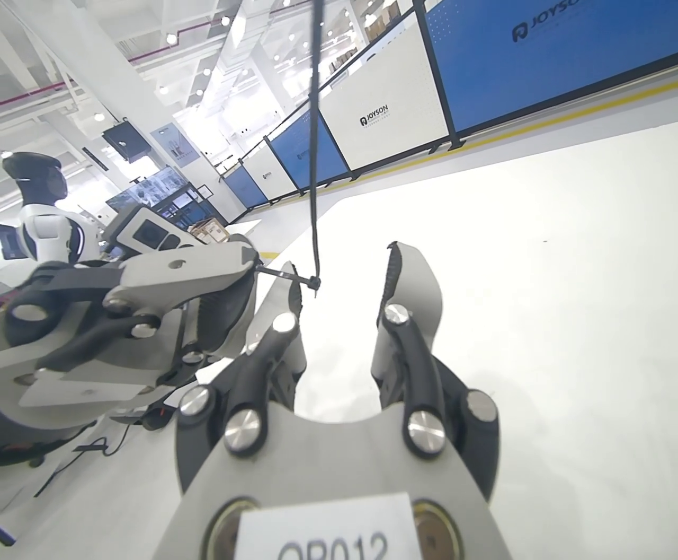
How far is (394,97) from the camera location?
2303 millimetres

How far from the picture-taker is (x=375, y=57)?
2166 millimetres

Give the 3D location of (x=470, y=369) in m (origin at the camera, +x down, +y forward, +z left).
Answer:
(0.086, 0.200, -0.106)

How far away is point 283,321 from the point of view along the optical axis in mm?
89

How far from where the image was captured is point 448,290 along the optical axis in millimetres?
274

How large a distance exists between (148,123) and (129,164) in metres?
0.75

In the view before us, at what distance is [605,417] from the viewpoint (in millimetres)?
142

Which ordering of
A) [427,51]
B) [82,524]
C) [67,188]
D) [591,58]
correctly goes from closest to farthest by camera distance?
[82,524]
[591,58]
[427,51]
[67,188]

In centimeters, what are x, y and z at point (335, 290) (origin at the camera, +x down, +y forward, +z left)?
(3.8, 39.4, 1.4)

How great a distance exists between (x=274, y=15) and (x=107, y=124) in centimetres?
374.1

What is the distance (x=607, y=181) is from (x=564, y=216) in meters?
0.07

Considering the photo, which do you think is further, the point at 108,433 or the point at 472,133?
the point at 472,133

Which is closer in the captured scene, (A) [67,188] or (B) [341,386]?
(B) [341,386]

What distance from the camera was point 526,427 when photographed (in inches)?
6.17

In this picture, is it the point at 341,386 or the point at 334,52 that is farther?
the point at 334,52

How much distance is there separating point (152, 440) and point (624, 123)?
10.579 feet

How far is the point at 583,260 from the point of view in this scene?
22.1 centimetres

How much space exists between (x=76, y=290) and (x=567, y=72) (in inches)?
101.12

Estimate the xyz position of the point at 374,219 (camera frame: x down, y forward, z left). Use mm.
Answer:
(-102, 519, -66)

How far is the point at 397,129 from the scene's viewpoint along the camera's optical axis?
8.203 feet

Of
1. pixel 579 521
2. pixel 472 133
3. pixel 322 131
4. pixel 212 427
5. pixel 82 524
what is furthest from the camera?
pixel 322 131

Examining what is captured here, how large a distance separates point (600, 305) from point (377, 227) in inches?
13.30

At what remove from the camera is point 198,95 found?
4.88 meters
